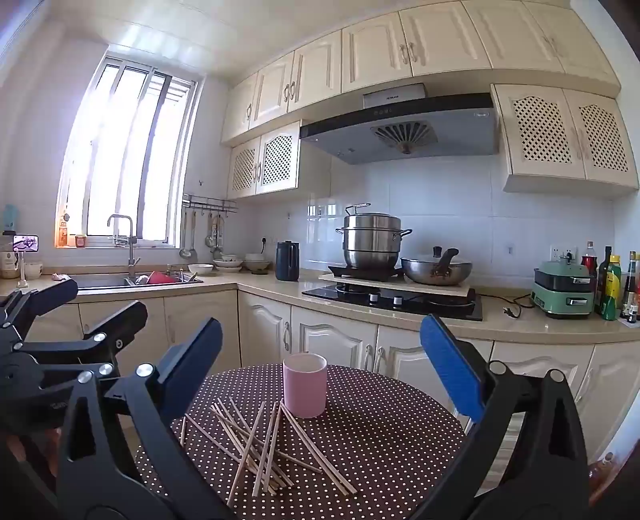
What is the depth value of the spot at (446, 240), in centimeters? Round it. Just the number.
124

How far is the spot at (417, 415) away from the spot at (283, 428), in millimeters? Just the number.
236

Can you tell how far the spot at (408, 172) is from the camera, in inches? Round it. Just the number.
54

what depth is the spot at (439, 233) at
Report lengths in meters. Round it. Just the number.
1.26

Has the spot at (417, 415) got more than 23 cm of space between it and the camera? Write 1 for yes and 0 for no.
1

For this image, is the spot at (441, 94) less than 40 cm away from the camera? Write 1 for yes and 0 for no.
0

